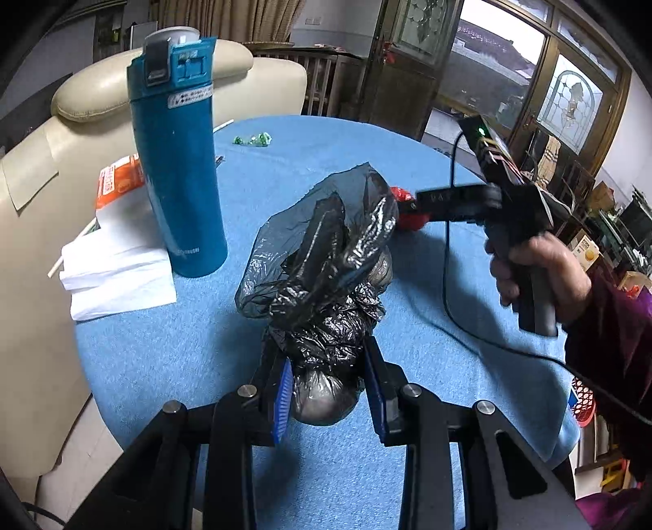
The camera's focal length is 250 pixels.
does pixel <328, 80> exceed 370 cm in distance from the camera No
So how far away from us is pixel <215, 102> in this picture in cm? 49.4
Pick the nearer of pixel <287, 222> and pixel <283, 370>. pixel <283, 370>
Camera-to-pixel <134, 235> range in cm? 20.7
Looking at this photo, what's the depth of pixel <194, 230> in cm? 19.7
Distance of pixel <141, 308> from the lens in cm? 20.2
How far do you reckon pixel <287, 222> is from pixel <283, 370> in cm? 6.6
